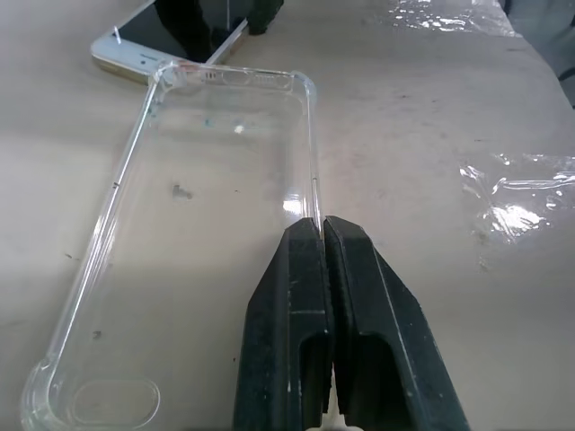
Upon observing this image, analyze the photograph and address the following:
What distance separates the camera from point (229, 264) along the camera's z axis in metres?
0.10

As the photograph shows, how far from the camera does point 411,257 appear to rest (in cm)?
11.3

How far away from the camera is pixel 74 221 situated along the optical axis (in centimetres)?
10.9

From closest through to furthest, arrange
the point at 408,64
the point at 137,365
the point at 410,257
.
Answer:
the point at 137,365 → the point at 410,257 → the point at 408,64

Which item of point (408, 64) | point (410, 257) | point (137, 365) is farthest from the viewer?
point (408, 64)

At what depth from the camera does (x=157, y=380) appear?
0.08 meters

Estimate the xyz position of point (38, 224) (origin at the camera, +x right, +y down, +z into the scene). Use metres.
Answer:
(-0.076, 0.003, 0.107)

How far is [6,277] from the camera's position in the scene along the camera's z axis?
3.80 inches

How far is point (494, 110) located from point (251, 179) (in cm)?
12.0

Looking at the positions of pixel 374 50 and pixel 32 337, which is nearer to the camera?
pixel 32 337

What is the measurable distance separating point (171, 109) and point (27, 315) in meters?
0.09

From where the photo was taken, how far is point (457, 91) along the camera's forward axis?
0.551ft

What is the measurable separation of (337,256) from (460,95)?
13.3cm

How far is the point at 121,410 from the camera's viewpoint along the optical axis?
0.262 ft

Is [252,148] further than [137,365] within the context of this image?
Yes

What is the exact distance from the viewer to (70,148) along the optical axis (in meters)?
0.12

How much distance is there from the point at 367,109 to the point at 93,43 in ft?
0.42

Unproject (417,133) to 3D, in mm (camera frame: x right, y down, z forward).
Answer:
(54, -35, 147)

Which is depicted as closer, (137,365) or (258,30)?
(137,365)

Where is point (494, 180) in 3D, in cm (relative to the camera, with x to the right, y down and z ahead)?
(8.1, -1.4, 13.7)

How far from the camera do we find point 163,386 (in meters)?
0.08

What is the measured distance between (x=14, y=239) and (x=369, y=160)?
0.12 meters

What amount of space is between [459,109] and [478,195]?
5.0 cm
